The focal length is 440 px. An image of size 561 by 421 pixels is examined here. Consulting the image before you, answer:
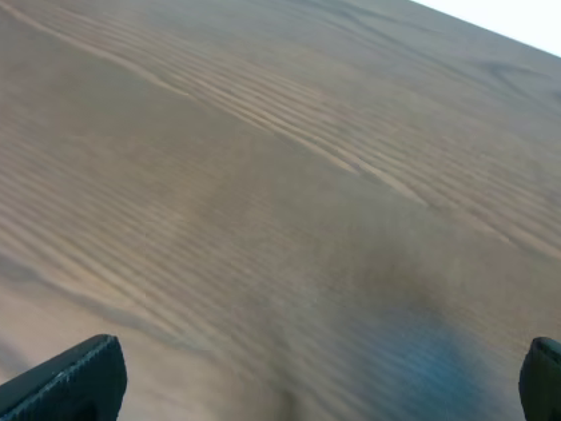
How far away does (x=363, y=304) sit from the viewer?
0.914 ft

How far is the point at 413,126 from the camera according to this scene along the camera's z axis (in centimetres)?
39.8

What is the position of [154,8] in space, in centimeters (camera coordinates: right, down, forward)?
(-13.5, -21.8, 47.8)

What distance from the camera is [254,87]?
16.08 inches

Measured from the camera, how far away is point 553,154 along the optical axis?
1.291ft

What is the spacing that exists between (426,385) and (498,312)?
7.9cm

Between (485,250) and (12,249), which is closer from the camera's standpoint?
(12,249)

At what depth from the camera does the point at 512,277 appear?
301mm

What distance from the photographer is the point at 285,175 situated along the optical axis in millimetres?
342

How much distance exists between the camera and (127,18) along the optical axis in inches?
18.12

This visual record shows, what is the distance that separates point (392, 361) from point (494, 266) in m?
0.115

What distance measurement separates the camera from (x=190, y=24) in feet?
1.526

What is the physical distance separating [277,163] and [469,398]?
21.4 centimetres

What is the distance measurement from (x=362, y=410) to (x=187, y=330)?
0.109 meters

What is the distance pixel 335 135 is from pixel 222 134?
9.7 centimetres

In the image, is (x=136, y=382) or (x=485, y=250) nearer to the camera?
(x=136, y=382)

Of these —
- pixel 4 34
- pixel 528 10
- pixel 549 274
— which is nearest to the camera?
pixel 549 274

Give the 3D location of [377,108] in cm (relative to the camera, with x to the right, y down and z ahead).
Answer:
(9.3, -9.7, 40.8)

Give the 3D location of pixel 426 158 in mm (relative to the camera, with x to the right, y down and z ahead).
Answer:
(129, -46, 372)

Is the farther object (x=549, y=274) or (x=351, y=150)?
(x=351, y=150)

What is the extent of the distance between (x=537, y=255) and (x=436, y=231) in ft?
0.265

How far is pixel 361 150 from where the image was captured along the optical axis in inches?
14.57

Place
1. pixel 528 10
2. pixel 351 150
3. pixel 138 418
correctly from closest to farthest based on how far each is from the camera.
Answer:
pixel 138 418, pixel 351 150, pixel 528 10
